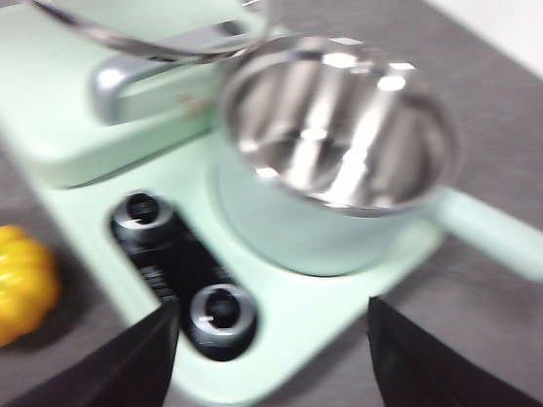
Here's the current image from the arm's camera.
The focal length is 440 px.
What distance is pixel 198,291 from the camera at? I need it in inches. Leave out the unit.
11.1
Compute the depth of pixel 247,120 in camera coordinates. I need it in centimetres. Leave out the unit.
31.6
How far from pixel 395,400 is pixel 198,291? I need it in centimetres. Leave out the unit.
19.6
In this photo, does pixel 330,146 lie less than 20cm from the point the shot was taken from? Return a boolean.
False
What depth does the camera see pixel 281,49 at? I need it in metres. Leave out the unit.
0.311
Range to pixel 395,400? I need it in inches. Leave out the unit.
4.0
